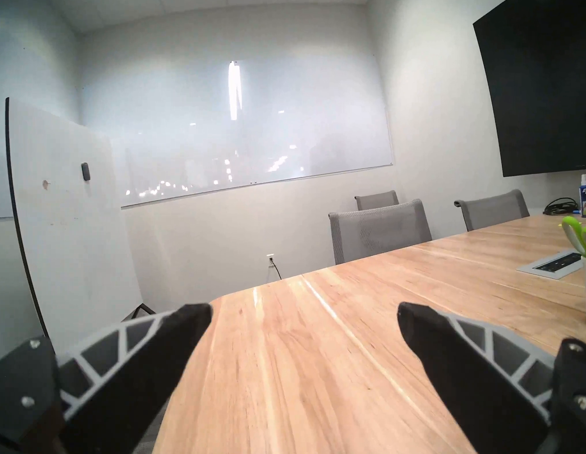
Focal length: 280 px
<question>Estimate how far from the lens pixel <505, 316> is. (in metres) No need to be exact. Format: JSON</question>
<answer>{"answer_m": 0.4}</answer>
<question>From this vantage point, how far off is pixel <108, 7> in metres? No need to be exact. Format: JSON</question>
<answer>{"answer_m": 2.1}</answer>
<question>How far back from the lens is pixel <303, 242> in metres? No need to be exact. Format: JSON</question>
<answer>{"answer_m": 2.8}</answer>
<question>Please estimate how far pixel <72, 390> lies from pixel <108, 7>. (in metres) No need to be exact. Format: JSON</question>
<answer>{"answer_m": 3.3}</answer>
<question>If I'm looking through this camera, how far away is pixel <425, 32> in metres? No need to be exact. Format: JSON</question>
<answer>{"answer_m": 2.0}</answer>
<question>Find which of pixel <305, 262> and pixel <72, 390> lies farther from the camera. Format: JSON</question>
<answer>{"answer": "pixel <305, 262>"}</answer>
